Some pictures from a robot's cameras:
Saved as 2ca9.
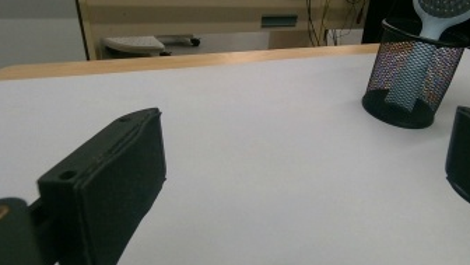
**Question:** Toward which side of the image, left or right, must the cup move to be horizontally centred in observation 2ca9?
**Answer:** left

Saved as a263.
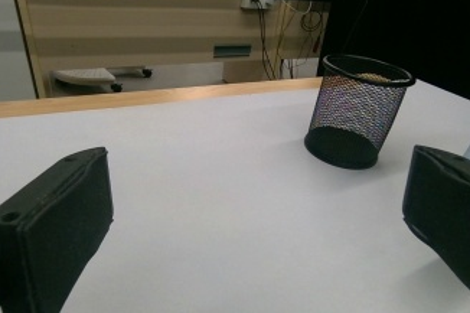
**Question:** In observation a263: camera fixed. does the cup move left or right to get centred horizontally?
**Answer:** left

